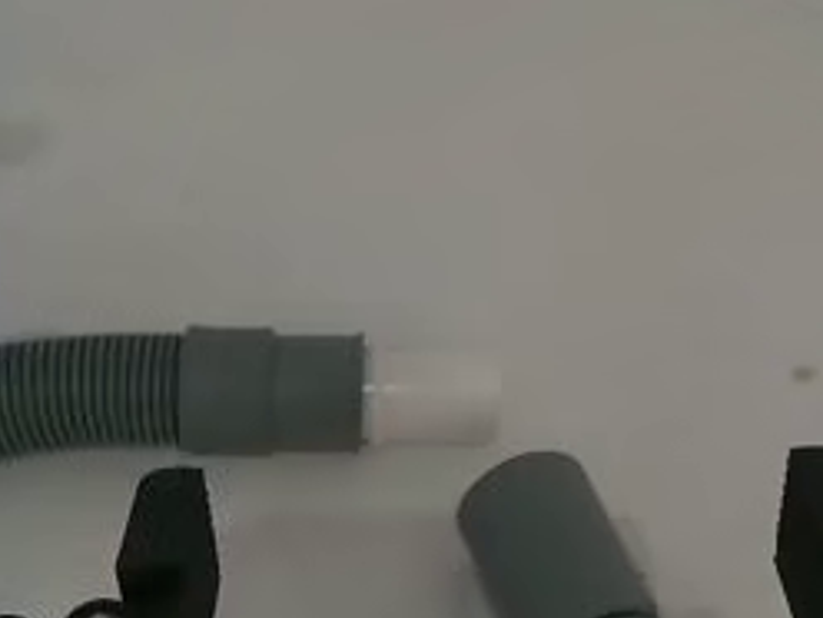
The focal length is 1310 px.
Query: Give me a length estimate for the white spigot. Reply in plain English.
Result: I'd say 0.028 metres.
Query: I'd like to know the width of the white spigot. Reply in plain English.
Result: About 0.020 metres across.
